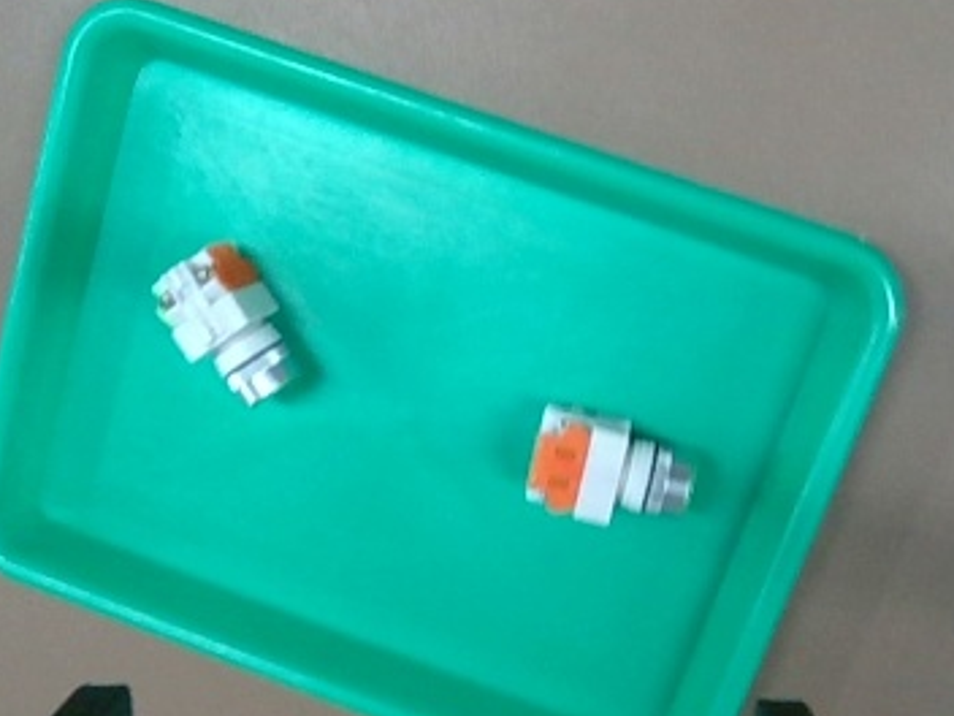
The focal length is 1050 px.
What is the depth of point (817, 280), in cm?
40.7
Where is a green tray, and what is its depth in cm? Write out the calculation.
Position in the image: (475, 269)
Opposite edges: (13, 281), (808, 547)
Size in pixels = sqrt((808 - 13)^2 + (547 - 281)^2) = 838 px
Actual size: about 33.7 cm
Distance = focal length * actual size / size in pixels = 1050 * 33.7 / 838 = 42.2 cm
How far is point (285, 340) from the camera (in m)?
0.44
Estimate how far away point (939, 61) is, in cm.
38.9
